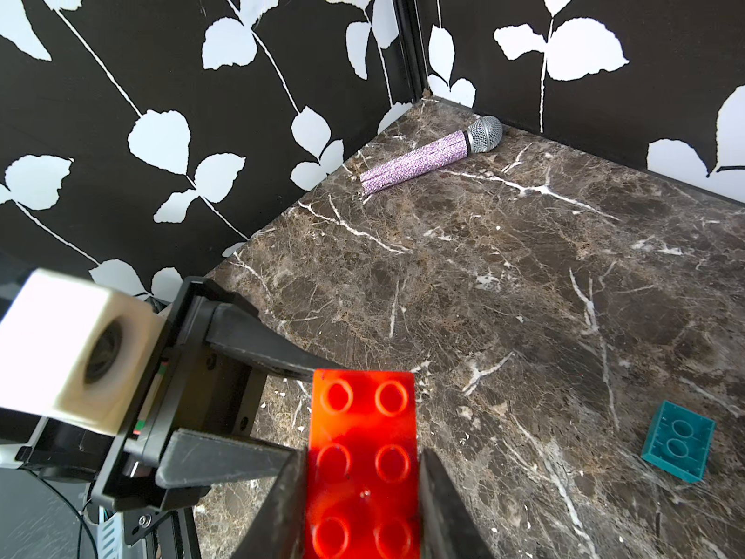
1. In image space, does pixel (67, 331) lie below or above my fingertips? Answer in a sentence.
Pixel (67, 331) appears above the fingertips in the picture.
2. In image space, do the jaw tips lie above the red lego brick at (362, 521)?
Yes.
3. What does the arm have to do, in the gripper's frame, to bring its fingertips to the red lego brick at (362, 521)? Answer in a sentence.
The hand-frame displacement from the fingertips to the red lego brick at (362, 521) is 0.1 centimetres right, 0.1 centimetres down and 1.4 centimetres back.
